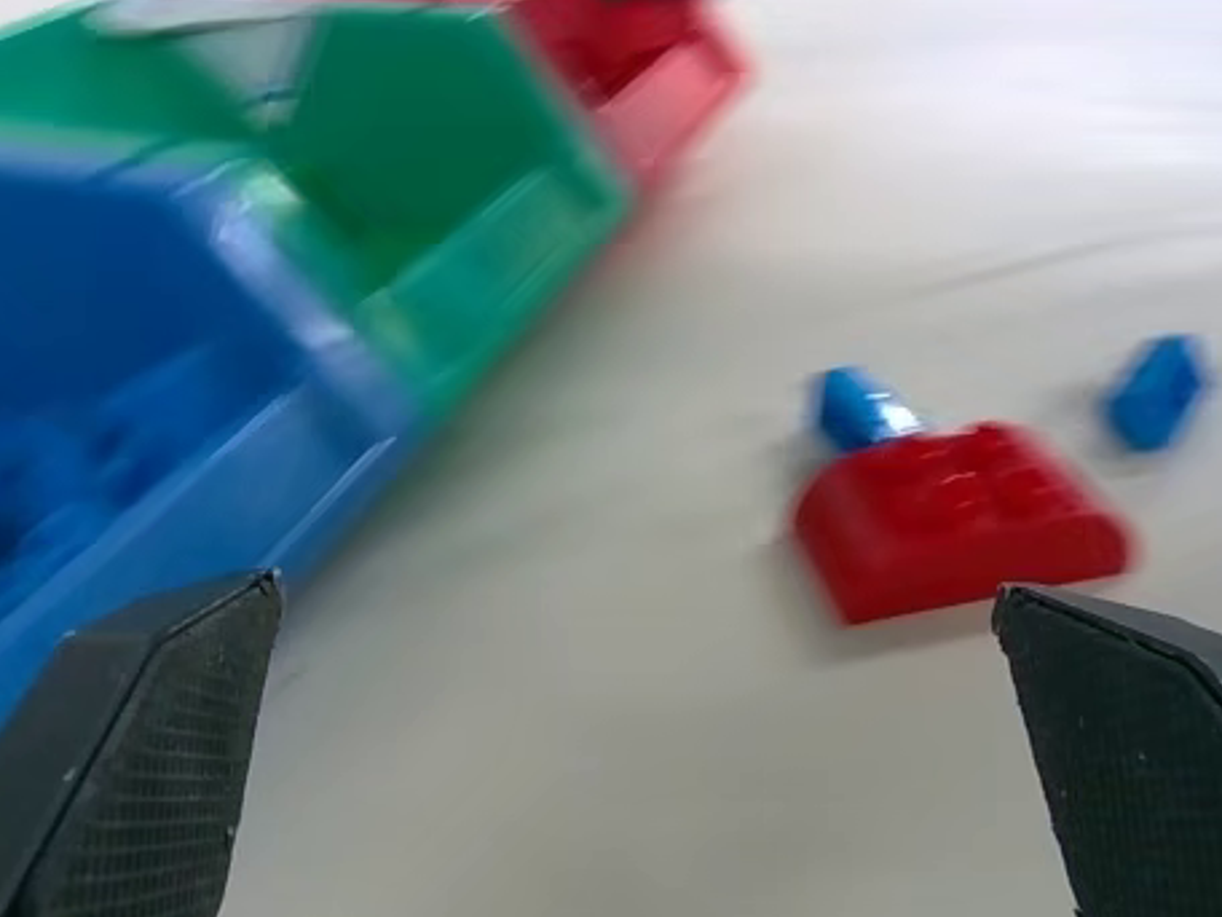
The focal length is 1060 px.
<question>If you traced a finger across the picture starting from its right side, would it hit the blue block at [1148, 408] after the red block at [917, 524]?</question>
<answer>No.</answer>
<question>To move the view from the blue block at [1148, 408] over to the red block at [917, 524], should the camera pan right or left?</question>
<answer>Left.</answer>
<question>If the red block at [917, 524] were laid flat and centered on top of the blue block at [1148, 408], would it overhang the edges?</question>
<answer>Yes.</answer>
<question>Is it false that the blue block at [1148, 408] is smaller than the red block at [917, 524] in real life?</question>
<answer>No.</answer>
